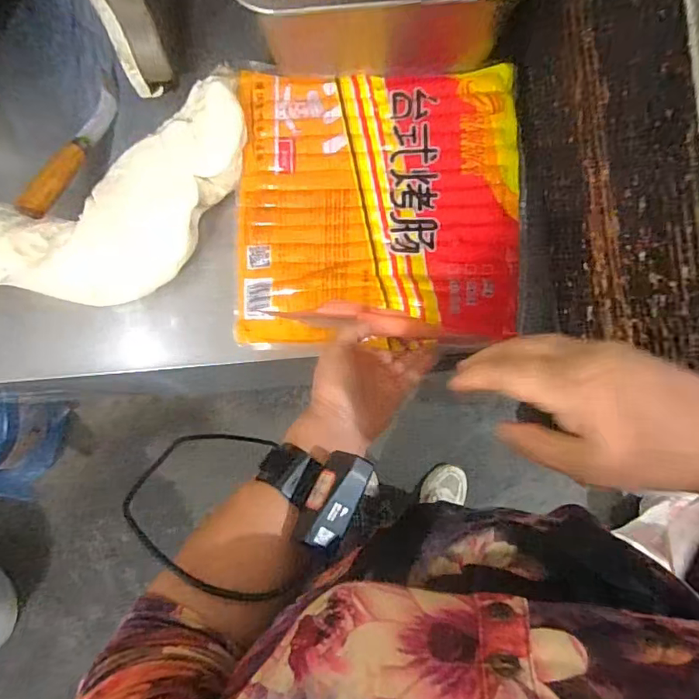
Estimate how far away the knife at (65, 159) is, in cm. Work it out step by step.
Opposite edges: (114, 97), (24, 215)
Physical span parallel to the image plane: about 14.9 cm
Span in pixels = sqrt((114 - 24)^2 + (215 - 97)^2) = 148 px
Focal length: about 510 px
Distance = focal length * physical span / span in pixels = 510 * 14.9 / 148 = 51.3 cm
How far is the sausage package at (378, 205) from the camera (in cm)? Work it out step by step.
Opposite edges: (237, 208), (521, 208)
Physical span parallel to the image plane: about 26.6 cm
Span in pixels = 521 - 237 = 284 px
Distance = focal length * physical span / span in pixels = 510 * 26.6 / 284 = 47.8 cm
